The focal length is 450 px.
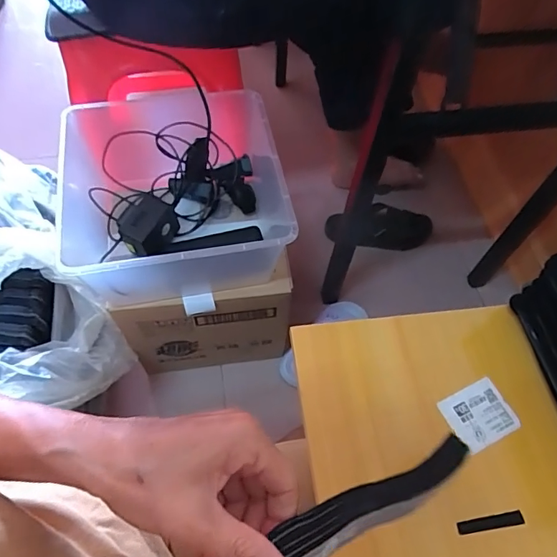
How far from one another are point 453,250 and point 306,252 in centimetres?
41.7

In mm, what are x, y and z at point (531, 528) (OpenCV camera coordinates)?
(200, 197, 357)

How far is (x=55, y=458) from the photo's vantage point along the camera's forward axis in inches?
8.58

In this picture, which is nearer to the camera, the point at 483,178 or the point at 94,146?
the point at 94,146

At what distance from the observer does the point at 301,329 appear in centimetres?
42.8

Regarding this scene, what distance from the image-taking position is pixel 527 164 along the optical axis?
1.030 m

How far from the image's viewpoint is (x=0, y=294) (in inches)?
27.51

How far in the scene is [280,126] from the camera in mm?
1328

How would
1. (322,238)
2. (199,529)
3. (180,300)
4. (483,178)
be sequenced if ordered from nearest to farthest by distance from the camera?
(199,529) < (180,300) < (483,178) < (322,238)

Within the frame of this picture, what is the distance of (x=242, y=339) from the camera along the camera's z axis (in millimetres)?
837

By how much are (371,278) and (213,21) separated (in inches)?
25.81

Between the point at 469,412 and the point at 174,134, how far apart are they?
594 mm

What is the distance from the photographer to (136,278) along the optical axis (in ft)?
1.919

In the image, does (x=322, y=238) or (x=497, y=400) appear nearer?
(x=497, y=400)

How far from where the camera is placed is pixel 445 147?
3.571ft

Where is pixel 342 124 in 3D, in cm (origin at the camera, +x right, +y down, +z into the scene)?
(14.5, -34.5, 101.7)

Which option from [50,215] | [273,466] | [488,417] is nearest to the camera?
[273,466]

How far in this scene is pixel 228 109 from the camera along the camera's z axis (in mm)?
732

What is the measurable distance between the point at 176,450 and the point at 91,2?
2.269 feet

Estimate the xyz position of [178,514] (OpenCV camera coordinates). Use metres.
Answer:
(-0.045, 0.106, 0.203)

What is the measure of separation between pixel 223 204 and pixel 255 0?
12.12 inches

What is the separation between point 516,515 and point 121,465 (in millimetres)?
320
